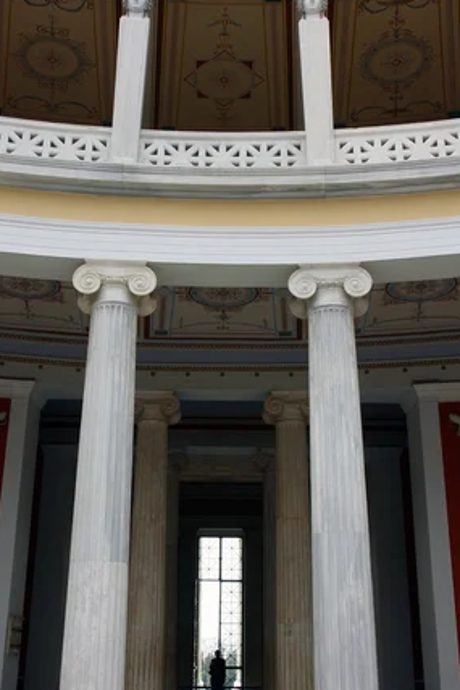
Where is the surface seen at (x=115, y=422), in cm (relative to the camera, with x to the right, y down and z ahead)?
(-107, 72, 780)

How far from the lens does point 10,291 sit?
1110cm

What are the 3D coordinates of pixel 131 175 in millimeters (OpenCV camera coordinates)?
(-1009, -1736, 8519)

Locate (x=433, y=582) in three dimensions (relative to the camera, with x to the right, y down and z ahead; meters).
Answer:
(2.74, 3.20, 11.28)

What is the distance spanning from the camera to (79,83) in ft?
38.2

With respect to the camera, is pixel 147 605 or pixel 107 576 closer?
pixel 107 576

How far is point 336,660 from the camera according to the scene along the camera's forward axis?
7.18m

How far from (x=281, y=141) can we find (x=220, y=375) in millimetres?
4388

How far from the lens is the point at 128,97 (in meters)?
9.04

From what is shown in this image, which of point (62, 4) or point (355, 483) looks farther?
point (62, 4)

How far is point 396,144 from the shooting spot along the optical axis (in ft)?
28.6

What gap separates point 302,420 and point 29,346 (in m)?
4.13

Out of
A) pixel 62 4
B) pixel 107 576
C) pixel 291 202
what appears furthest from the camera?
pixel 62 4

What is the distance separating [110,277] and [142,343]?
4.06 m

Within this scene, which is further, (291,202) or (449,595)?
(449,595)

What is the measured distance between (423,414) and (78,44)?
23.0 feet

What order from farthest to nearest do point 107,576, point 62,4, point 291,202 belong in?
point 62,4, point 291,202, point 107,576

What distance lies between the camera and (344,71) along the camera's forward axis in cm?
1153

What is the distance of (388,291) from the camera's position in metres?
11.0

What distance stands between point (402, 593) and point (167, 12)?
402 inches

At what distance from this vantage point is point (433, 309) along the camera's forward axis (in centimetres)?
1138

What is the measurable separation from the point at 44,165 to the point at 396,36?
210 inches

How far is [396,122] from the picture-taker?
39.8ft
